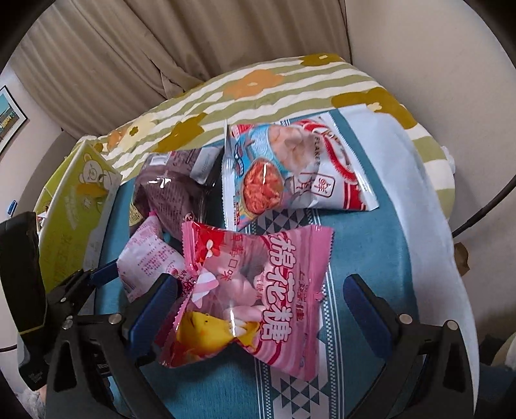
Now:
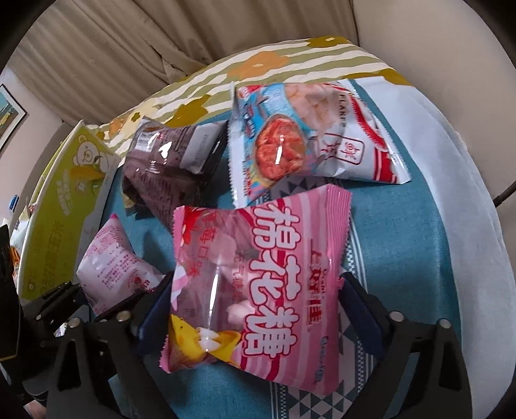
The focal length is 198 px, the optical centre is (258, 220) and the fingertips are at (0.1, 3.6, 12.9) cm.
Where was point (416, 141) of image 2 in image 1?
[388, 170]
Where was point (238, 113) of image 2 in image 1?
[230, 151]
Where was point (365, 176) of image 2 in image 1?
[336, 205]
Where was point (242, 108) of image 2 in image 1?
[233, 147]
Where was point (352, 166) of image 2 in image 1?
[324, 199]
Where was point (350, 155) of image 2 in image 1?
[322, 189]
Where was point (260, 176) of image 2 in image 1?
[246, 210]
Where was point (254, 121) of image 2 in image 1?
[242, 161]
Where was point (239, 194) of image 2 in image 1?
[230, 223]
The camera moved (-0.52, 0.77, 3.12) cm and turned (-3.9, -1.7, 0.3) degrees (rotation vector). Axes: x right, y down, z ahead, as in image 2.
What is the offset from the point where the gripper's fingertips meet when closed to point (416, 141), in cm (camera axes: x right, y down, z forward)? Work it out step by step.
In image 1: (388, 170)
Lens distortion: too large to triangulate
Depth by eye ≈ 12.0 cm
Right of the camera ≈ 13.8 cm
Down from the camera ≈ -6.9 cm
Offset = (right, down, depth) − fingertips = (13.8, -6.9, 12.0) − (0.1, 3.6, 12.9) = (13.7, -10.5, -0.9) cm
Would the fingertips close on that exact spot? no
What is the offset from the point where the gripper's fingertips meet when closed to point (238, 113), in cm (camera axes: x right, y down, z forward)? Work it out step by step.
In image 1: (230, 151)
Lens distortion: too large to triangulate
Depth by eye ≈ 12.8 cm
Right of the camera ≈ -1.4 cm
Down from the camera ≈ -7.7 cm
Offset = (right, down, depth) − fingertips = (-1.4, -7.7, 12.8) − (0.1, 3.6, 12.9) = (-1.5, -11.3, -0.1) cm
Would the fingertips close on that exact spot? no
